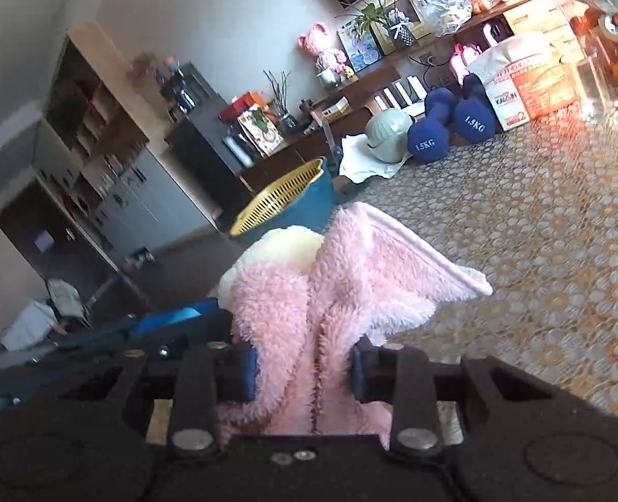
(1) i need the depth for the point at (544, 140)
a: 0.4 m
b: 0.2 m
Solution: a
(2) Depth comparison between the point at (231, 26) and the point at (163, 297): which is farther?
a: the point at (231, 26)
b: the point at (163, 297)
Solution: b
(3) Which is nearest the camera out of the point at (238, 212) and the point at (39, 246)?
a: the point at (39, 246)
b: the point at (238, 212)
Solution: b
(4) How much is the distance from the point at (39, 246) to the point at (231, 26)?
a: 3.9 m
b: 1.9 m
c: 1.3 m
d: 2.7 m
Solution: a
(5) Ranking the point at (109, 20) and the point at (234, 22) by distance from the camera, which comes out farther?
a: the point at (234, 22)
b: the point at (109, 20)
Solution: b
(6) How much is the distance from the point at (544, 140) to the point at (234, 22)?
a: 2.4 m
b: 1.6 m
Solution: a
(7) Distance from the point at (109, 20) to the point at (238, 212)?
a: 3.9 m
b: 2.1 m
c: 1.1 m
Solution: b
